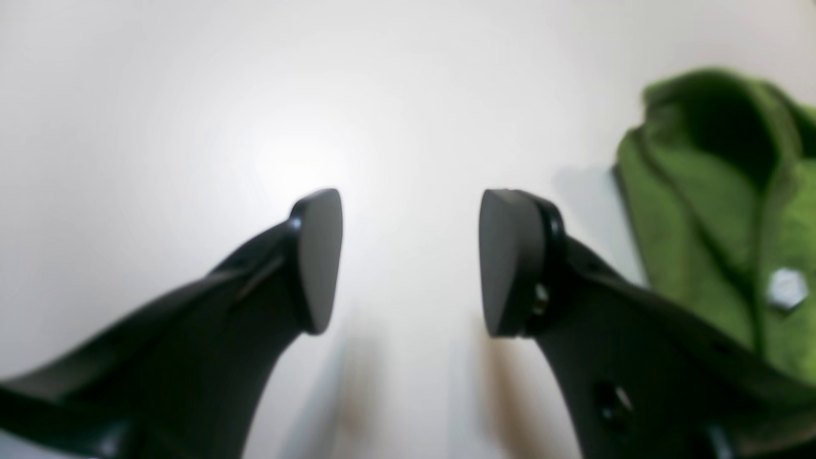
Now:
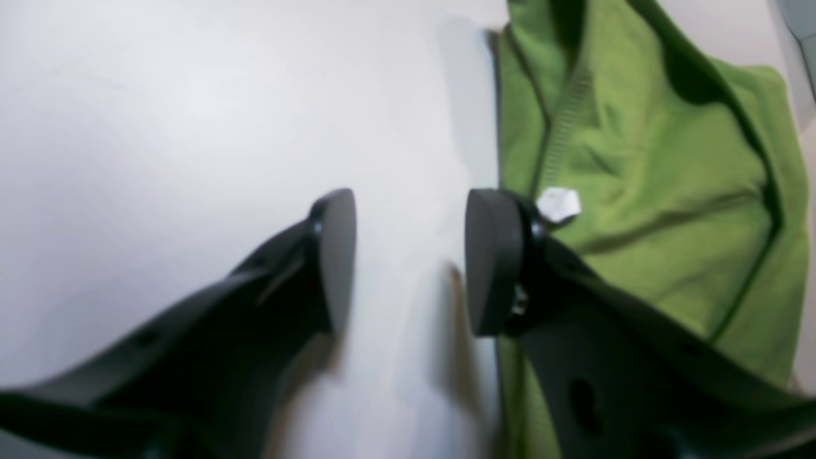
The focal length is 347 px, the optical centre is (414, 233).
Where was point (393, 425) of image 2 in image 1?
out of view
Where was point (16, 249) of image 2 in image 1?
[298, 399]
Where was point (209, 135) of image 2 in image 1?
[395, 296]
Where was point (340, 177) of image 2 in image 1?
hidden
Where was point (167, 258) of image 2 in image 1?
[384, 393]
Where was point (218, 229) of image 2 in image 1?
[412, 365]
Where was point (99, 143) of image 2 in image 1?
[333, 317]
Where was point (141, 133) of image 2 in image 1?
[356, 304]
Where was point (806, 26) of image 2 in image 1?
out of view
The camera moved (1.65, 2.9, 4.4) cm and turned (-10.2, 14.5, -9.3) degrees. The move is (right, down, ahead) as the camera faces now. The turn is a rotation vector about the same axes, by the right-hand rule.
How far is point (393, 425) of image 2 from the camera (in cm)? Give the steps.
In image 1: out of view, so can't triangulate
Depth by eye ≈ 12.2 cm
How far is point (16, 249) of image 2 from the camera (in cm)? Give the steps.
In image 1: (298, 399)
Lens distortion: too large to triangulate
Depth by eye ≈ 9.3 cm
